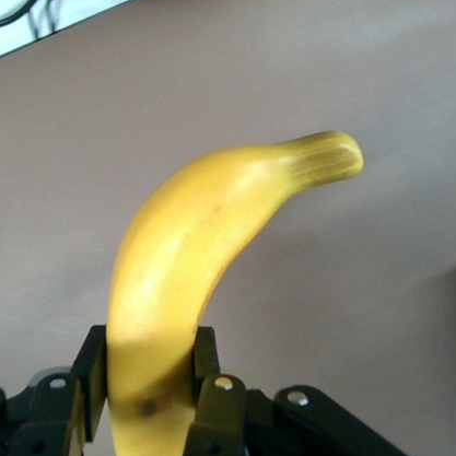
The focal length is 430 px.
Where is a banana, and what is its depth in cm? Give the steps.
Pixel: (199, 219)
Edge pixels: (110, 414), (278, 143)
Size in pixels = √((278 - 110)² + (414 - 143)²) = 319 px
Actual size ≈ 10.6 cm
Depth = focal length × actual size / size in pixels = 430 × 10.6 / 319 = 14.3 cm
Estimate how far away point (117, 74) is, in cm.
34.4
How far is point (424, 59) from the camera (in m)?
0.33
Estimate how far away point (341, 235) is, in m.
0.33
